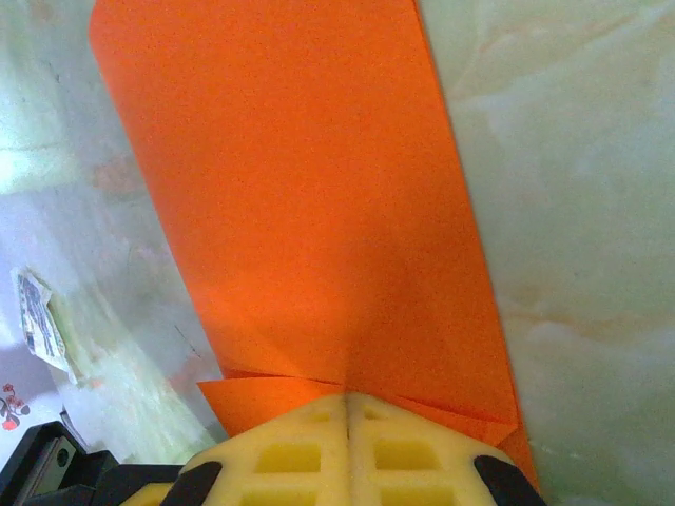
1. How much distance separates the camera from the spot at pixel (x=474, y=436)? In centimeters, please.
approximately 7.0 cm
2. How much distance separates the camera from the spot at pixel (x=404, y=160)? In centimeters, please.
approximately 6.4 cm
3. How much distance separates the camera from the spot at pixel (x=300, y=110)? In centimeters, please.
approximately 7.5 cm
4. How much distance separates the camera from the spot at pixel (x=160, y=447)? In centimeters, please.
approximately 24.2 cm
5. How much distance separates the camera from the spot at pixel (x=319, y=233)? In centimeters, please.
approximately 8.2 cm
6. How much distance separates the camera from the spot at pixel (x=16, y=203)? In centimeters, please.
approximately 32.2 cm
